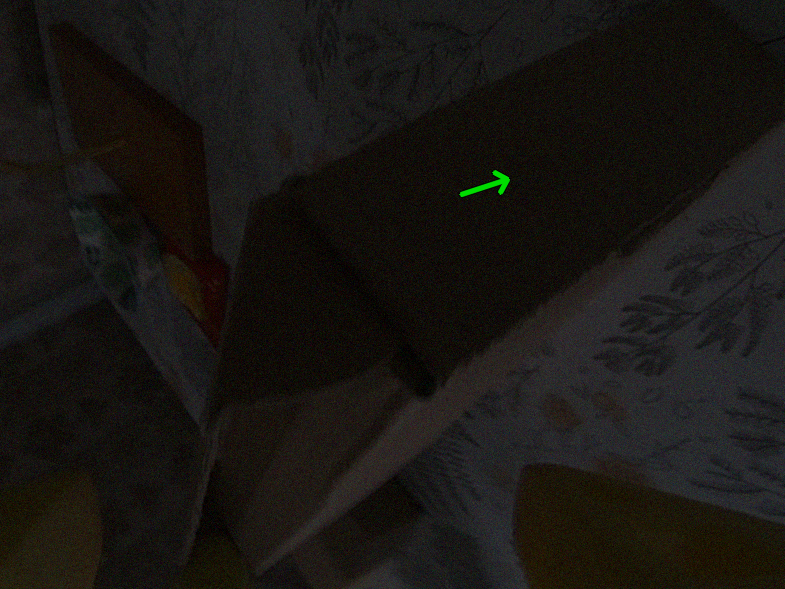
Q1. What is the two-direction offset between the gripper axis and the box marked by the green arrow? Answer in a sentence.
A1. Shift it 3.7 centimeters to the right and 3.6 centimeters up.

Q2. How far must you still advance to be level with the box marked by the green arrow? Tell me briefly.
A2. 4.1 centimeters.

